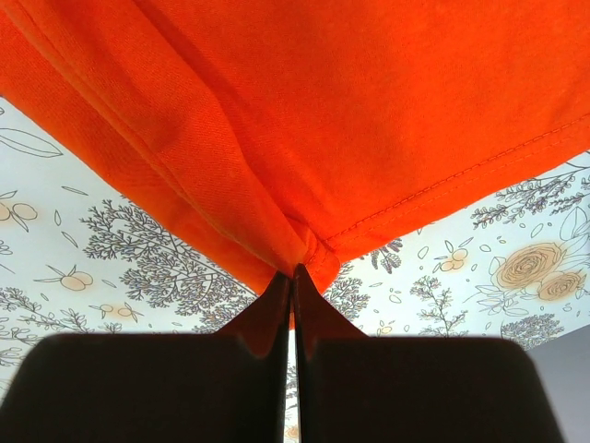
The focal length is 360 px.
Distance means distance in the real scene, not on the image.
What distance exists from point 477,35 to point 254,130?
83 mm

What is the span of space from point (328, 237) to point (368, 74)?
7.5 cm

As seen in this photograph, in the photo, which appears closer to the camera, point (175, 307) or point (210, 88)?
point (210, 88)

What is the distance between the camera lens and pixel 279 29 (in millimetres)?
112

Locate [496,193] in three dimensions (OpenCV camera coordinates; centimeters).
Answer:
(9.5, -1.5, 17.0)

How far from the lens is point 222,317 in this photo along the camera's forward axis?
0.203 metres

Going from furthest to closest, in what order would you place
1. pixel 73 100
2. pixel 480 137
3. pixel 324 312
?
pixel 480 137 > pixel 73 100 > pixel 324 312

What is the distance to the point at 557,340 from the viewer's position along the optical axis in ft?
0.925

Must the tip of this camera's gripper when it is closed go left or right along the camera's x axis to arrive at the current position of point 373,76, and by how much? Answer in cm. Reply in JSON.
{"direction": "right", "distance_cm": 2.9}

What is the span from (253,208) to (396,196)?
0.064 metres

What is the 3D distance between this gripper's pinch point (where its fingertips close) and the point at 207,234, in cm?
4.1

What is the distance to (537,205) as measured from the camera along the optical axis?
0.179m

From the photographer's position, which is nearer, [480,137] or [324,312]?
[324,312]

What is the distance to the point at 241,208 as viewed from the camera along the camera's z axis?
0.477 ft

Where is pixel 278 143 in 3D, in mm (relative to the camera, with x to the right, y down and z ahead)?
(-6, -31, 139)

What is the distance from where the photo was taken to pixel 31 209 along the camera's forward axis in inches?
5.57

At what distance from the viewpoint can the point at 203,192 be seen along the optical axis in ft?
0.456

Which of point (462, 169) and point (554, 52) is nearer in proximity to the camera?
point (554, 52)

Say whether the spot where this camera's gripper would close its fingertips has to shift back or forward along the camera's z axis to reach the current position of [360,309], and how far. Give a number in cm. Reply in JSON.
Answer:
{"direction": "forward", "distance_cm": 6.7}

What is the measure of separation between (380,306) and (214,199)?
12.7cm

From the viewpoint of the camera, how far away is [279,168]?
5.72 inches

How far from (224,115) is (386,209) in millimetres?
83

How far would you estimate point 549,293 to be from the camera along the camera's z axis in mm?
234

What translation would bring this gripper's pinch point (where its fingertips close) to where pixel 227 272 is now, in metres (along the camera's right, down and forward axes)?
(-0.033, 0.004, 0.032)

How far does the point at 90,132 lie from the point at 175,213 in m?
0.043

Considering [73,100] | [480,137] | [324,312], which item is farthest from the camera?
[480,137]

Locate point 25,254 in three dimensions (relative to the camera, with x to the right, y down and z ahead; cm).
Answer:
(-11.7, 1.2, 15.6)
